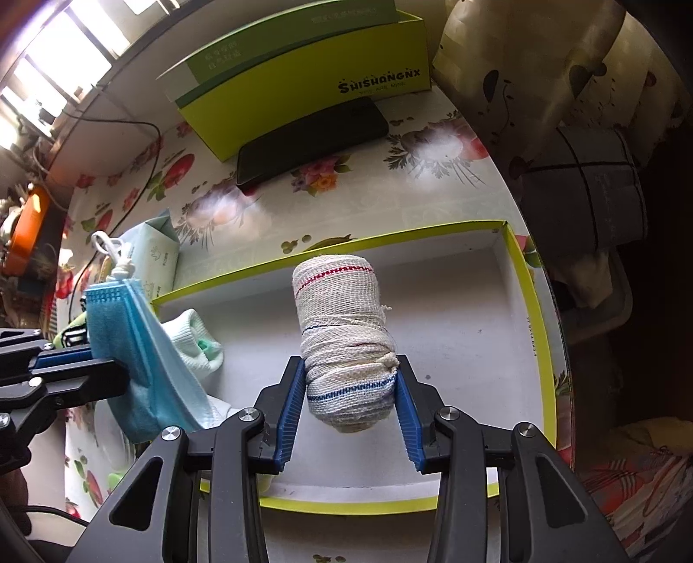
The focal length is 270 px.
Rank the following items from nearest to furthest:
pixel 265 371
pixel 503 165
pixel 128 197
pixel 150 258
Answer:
pixel 265 371 → pixel 150 258 → pixel 503 165 → pixel 128 197

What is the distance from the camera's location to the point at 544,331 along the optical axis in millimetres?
112

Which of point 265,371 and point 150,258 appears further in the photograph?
point 150,258

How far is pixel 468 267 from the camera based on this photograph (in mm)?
162

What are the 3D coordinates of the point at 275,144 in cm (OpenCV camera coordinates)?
(-7.5, -15.9, 24.5)

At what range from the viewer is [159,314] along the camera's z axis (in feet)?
0.64

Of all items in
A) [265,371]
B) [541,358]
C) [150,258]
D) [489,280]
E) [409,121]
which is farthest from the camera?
[409,121]

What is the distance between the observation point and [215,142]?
0.815 ft

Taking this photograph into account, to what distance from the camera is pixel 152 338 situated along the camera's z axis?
3.72 inches

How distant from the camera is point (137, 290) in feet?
0.31

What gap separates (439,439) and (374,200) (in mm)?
177

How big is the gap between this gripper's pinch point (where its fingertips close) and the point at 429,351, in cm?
5.5

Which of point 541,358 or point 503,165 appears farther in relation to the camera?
point 503,165

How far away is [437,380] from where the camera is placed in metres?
0.15

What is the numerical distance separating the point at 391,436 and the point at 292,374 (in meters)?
0.08

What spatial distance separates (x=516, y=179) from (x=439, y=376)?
1.016 ft

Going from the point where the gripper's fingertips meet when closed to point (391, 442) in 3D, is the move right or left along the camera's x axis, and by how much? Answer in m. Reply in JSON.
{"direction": "right", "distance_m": 0.027}

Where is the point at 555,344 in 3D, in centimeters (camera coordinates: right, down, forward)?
(13.4, 3.2, 13.0)

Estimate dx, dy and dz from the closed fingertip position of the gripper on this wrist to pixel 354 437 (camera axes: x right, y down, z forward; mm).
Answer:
(4, 53, 20)

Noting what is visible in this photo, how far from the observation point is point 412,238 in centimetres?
15.0

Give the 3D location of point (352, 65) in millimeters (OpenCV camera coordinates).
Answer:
(6, -235, 198)

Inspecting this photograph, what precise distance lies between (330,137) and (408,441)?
254 millimetres

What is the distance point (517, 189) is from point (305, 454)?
1.377 ft

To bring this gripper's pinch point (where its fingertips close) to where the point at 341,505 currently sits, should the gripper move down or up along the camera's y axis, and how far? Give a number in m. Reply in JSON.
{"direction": "down", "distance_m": 0.084}

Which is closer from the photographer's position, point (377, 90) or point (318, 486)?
point (318, 486)

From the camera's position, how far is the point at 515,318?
14.0 cm
